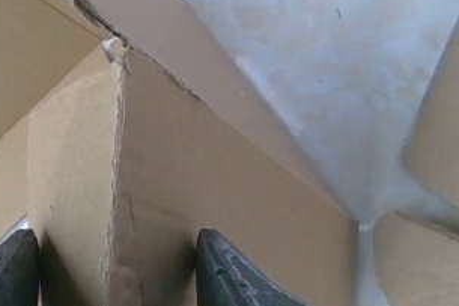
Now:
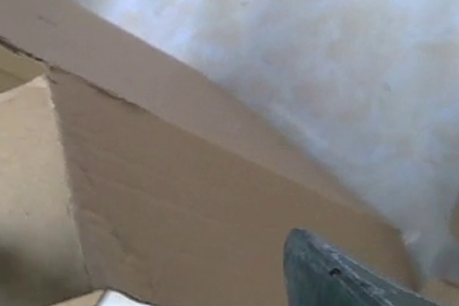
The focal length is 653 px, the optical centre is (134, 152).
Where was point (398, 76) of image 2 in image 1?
[351, 3]
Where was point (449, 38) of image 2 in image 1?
out of view
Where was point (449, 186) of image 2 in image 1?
[399, 119]
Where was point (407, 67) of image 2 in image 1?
out of view
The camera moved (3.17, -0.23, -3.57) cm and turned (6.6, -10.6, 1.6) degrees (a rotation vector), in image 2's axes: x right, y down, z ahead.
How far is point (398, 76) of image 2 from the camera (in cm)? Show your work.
In image 1: (351, 3)
Lens distortion: small
Corrected for the turn = (351, 3) rotated by (-6.6, 10.6, -1.6) degrees = (486, 64)
Shift in x = 486 − 398 = 88 px
Pixels from centre = 486 − 134 = 352 px
Depth = (focal length × move right − pixels from centre × move ahead) ÷ shift = (653 × 3.17 − 352 × (-3.57)) ÷ 88 = (2070.01 − (-1256.64)) ÷ 88 = 3326.65 ÷ 88 = 37.8 cm
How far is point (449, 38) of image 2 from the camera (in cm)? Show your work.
In image 1: out of view, so can't triangulate
Estimated depth ≈ 36.5 cm
